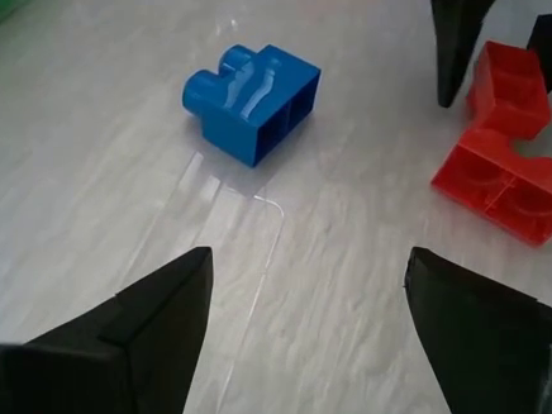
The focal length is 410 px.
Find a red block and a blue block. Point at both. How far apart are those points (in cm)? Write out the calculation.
Red block: at (515, 188), depth ≈ 20.8 cm
Blue block: at (251, 101), depth ≈ 21.0 cm
Offset in the image plane ≈ 14.2 cm
Depth offset = 21.0 − 20.8 = 0.2 cm
Total distance = √(offset in the image plane² + depth offset²) = √(14.2² + 0.2²) = 14.2 cm
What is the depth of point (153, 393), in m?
0.070
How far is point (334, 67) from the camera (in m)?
0.282
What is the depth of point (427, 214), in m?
0.216
